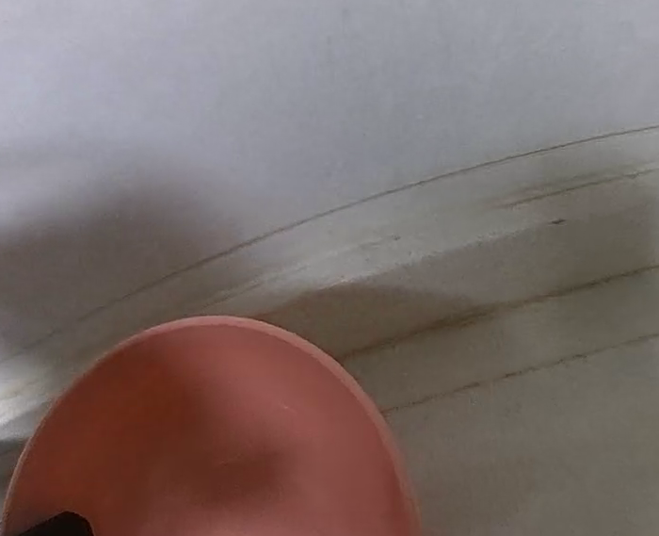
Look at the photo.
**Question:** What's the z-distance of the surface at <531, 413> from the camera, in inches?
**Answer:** 7.5in

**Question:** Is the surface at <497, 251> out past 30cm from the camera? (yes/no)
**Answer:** no

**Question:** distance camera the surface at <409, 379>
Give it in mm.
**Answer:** 215mm

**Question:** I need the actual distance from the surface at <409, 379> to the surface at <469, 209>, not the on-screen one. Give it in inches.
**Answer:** 2.7in

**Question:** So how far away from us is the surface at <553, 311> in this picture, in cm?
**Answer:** 21.3cm

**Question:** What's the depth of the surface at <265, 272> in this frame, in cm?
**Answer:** 20.4cm

